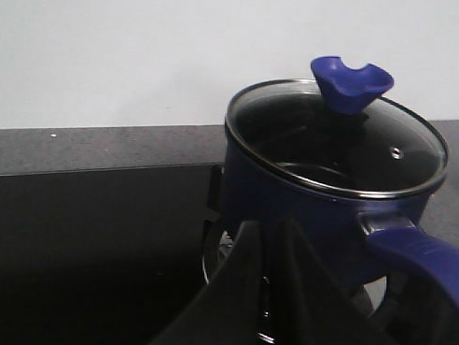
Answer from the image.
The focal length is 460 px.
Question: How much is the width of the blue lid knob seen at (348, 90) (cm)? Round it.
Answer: 5 cm.

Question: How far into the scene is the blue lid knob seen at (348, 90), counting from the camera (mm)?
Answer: 314 mm.

